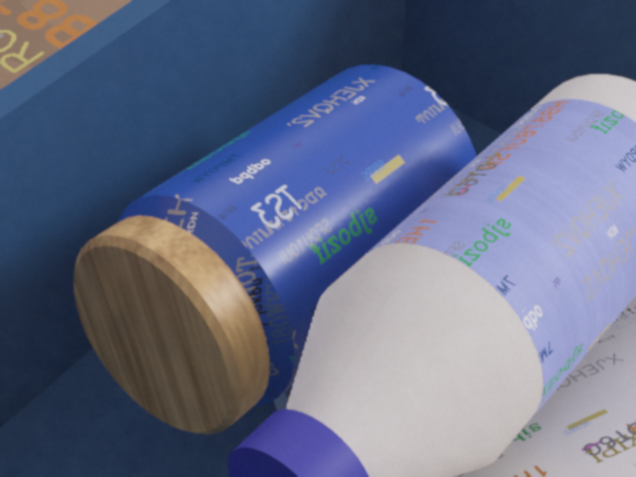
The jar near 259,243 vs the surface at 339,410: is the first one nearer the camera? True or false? false
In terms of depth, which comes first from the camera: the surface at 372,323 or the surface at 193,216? the surface at 372,323
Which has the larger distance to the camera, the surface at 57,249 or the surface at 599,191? the surface at 57,249
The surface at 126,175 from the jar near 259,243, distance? approx. 8.7 cm
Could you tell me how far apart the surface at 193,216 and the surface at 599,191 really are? approx. 10.2 cm
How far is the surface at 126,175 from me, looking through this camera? approx. 36.5 cm
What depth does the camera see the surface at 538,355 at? approx. 25.5 cm
